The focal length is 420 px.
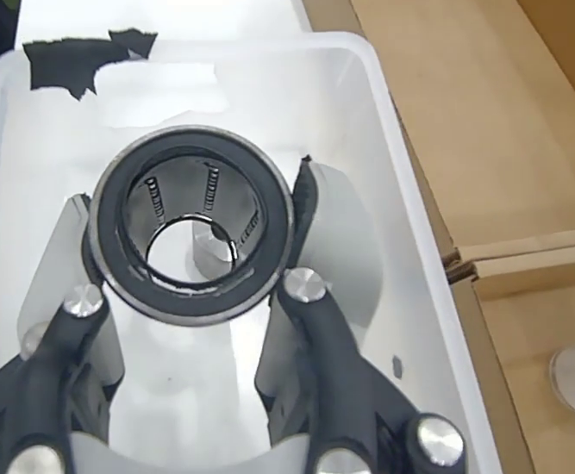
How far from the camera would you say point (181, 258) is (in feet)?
0.840

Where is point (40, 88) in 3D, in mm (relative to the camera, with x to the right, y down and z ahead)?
(-133, -79, 195)

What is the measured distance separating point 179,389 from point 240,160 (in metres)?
0.169

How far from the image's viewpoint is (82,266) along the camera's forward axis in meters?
0.092

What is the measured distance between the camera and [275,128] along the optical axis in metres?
0.272

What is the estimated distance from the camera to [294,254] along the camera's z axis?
0.340 feet

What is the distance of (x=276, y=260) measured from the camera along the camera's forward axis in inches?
4.08

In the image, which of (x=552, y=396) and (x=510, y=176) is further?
(x=510, y=176)

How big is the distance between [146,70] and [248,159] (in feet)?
0.417

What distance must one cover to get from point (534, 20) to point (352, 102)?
10.33 inches

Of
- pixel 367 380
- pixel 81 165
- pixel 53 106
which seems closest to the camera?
pixel 367 380

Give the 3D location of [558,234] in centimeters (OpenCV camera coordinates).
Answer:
(13.3, -0.1, 22.9)

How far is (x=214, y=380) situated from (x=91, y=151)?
6.53 inches

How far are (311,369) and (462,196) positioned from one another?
0.256 m

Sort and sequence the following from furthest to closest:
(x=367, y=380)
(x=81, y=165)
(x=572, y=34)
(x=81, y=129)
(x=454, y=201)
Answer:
1. (x=572, y=34)
2. (x=454, y=201)
3. (x=81, y=165)
4. (x=81, y=129)
5. (x=367, y=380)

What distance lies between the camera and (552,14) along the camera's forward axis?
1.184ft

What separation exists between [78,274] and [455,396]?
0.458ft

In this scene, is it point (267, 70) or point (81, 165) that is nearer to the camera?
point (267, 70)

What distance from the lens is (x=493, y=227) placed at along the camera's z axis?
0.981 feet

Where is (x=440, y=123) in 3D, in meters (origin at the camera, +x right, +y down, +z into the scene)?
(0.111, -0.085, 0.324)

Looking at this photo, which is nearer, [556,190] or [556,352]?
[556,352]

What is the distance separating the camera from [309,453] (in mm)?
66

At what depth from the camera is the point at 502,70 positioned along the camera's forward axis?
0.354 metres
